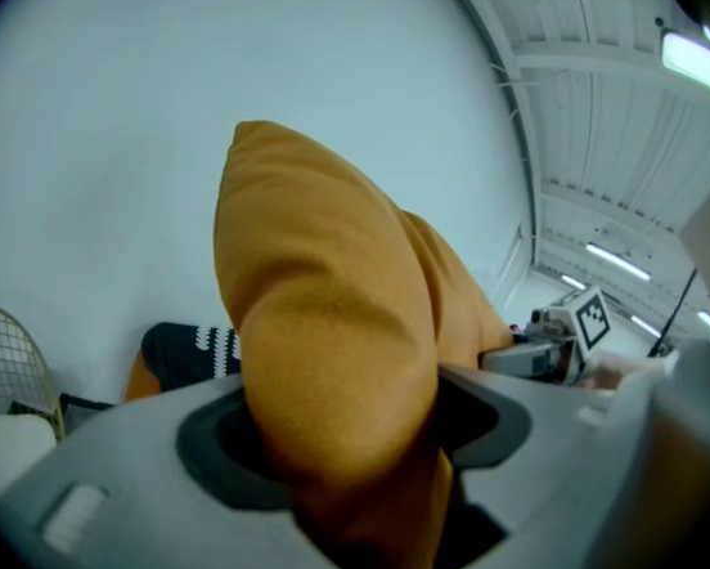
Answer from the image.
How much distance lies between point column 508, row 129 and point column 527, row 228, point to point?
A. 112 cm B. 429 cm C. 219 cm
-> C
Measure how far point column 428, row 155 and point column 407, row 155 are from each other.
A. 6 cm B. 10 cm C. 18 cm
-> C
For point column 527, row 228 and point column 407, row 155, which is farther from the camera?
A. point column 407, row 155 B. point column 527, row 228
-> B
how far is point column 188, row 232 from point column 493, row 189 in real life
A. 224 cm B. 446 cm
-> A
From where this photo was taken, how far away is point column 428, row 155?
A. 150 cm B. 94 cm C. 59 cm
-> B
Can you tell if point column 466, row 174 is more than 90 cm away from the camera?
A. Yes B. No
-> A
